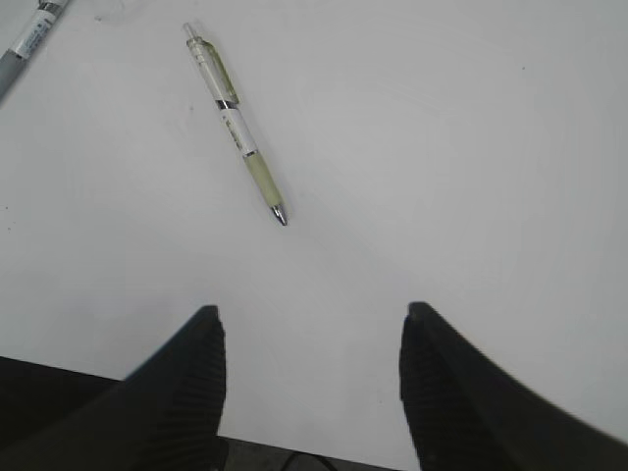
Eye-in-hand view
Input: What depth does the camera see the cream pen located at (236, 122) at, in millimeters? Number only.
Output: 326
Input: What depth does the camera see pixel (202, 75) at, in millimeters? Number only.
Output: 325
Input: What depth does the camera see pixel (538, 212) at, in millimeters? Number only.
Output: 360
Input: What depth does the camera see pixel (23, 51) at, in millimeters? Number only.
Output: 309
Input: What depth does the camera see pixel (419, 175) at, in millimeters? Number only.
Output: 349
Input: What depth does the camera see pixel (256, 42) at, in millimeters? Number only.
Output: 334
